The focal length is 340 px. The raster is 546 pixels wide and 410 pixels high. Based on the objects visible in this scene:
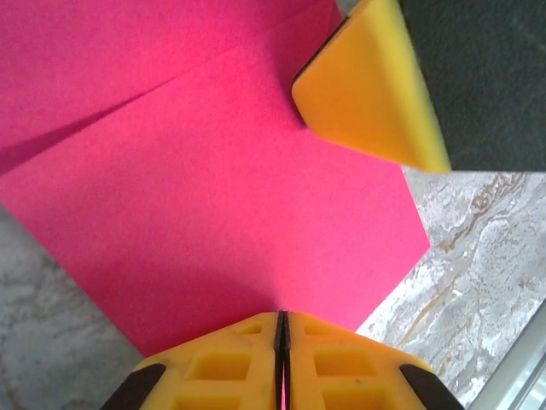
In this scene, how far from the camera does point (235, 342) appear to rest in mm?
71

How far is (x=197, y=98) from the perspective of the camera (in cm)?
7.8

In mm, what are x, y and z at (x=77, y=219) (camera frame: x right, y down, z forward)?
(-41, 3, 67)

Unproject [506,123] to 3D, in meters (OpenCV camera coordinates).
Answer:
(0.039, -0.014, 0.056)

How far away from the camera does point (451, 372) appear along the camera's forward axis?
0.474ft

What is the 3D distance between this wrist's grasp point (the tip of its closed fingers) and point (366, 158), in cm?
5.8

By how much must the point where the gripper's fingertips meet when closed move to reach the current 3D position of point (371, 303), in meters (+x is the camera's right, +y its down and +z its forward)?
(0.031, -0.002, 0.021)

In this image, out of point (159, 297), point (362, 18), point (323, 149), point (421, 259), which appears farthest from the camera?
point (421, 259)

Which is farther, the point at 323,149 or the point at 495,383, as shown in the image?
the point at 495,383

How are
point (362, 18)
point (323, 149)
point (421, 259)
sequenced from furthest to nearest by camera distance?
point (421, 259) > point (323, 149) > point (362, 18)

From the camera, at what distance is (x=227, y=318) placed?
3.41 inches

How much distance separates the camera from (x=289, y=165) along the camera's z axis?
0.092 m

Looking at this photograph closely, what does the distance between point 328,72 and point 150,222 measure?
0.050m

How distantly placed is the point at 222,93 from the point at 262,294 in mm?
53

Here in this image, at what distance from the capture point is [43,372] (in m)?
0.067

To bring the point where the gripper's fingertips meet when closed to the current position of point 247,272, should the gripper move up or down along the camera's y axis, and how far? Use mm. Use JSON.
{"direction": "up", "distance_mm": 17}

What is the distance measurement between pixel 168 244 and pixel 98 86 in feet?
0.119

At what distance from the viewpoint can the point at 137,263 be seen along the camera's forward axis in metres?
0.074

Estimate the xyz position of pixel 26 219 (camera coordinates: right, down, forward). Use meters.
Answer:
(-0.048, 0.003, 0.063)

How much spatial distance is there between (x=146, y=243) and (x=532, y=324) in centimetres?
21.0

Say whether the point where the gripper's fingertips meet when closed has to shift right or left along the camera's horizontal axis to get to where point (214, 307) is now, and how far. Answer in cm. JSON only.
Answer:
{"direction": "left", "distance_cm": 1.7}

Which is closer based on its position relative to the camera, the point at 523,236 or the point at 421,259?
the point at 421,259

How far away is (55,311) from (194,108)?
0.170ft

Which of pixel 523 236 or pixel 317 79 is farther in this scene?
pixel 523 236

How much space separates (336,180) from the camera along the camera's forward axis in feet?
0.332

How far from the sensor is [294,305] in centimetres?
9.7
